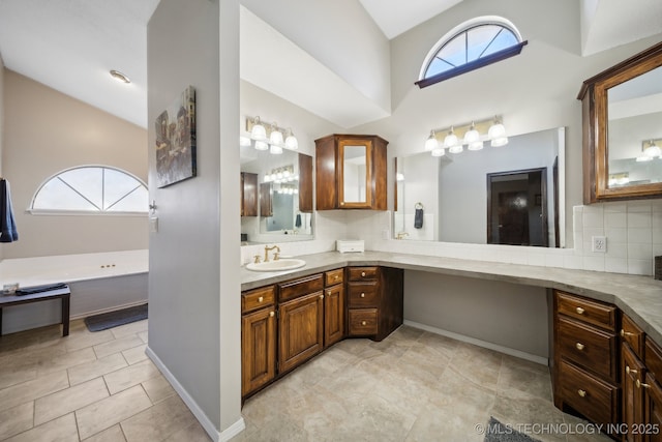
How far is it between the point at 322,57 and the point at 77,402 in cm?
304

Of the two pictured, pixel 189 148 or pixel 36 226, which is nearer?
pixel 189 148

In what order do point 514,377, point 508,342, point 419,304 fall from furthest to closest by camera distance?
1. point 419,304
2. point 508,342
3. point 514,377

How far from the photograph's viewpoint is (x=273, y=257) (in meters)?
2.39

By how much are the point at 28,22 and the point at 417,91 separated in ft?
12.1

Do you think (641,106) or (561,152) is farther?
(561,152)

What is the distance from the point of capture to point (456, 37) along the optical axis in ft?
8.38

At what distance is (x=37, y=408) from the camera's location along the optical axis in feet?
5.21

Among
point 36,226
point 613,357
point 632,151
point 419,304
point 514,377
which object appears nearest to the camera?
point 613,357

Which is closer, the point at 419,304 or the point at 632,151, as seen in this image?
the point at 632,151

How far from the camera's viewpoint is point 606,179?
1.55 m

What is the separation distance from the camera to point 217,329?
1.31 metres

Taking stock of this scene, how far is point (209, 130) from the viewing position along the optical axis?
1371 mm

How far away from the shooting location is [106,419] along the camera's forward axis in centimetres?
150

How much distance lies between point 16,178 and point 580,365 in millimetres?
5863

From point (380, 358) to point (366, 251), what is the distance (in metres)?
1.23

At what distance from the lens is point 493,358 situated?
6.95 ft

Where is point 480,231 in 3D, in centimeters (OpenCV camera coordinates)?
(142, 10, 231)

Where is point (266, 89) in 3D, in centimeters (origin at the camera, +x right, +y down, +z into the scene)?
(-64, -129, 240)

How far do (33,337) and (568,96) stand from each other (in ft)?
17.9

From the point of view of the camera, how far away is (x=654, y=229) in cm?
162

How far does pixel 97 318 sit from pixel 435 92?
4.78 m

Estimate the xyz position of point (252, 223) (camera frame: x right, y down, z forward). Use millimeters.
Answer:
(-752, 20, 2346)
